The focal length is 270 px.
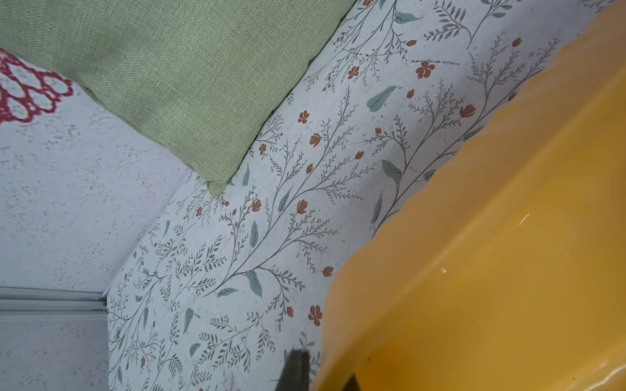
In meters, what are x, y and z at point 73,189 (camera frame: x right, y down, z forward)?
(-0.375, -0.008, 0.447)

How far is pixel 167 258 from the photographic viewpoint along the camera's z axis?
0.45 metres

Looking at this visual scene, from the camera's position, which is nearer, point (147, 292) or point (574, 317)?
point (574, 317)

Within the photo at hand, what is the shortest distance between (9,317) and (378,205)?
0.67 metres

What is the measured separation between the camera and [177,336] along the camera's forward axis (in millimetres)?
374

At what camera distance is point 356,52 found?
32.0 centimetres

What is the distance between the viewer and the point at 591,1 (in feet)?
0.63

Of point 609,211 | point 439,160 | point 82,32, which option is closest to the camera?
point 609,211

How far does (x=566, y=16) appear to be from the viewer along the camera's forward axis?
198 millimetres

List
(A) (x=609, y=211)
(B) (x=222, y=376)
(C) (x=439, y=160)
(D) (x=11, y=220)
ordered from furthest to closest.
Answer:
(D) (x=11, y=220)
(B) (x=222, y=376)
(C) (x=439, y=160)
(A) (x=609, y=211)

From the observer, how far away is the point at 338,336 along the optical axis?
0.211 feet

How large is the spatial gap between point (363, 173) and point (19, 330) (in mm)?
653

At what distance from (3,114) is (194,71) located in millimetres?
273

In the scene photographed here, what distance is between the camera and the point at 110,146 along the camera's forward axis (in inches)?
17.11

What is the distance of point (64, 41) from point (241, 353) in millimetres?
327

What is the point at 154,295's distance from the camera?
1.450 feet

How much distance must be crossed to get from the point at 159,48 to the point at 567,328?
0.37 meters

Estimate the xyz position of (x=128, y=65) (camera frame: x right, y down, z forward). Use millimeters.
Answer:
(-180, -119, 282)

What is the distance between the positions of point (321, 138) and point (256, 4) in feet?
0.44

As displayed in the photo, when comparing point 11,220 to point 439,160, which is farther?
point 11,220

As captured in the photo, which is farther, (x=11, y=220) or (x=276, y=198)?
(x=11, y=220)

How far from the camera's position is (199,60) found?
0.29 meters

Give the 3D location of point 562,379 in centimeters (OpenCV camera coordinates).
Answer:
(12.9, 8.9, 13.1)
